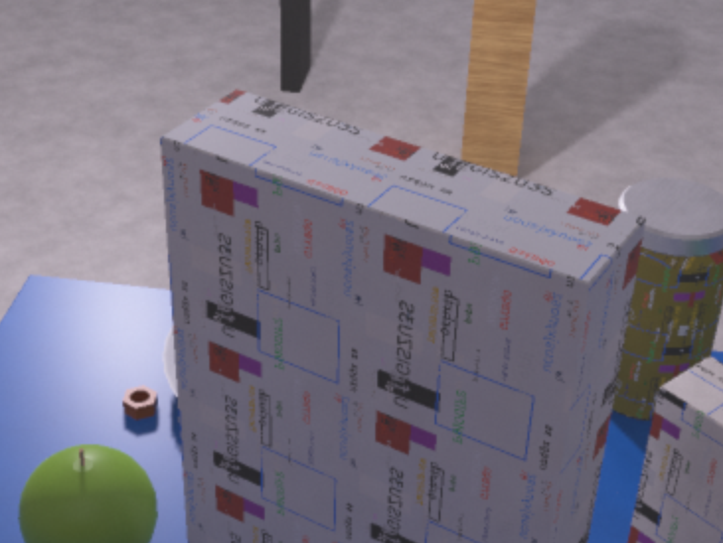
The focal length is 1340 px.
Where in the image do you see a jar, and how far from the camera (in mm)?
(672, 287), 768 mm

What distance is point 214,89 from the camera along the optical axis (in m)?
2.932

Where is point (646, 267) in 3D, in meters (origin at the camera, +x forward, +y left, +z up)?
(0.767, -0.163, 0.002)

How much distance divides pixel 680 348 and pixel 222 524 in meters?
0.301

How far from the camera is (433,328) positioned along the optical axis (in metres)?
0.523

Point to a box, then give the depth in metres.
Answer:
[392, 399], 0.554 metres

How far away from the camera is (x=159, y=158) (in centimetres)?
267.4

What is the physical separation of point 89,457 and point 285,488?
0.417ft

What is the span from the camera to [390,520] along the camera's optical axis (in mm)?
592

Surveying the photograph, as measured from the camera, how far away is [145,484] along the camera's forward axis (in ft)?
2.284

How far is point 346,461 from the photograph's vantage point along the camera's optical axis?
58.8 cm

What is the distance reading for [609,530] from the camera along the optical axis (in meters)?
0.751

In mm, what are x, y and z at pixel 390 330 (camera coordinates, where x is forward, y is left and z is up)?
(536, -11, -24)

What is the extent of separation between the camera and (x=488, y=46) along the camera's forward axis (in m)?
2.483

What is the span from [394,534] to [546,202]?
0.173m

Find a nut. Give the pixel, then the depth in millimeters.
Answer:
[141, 401], 831 millimeters
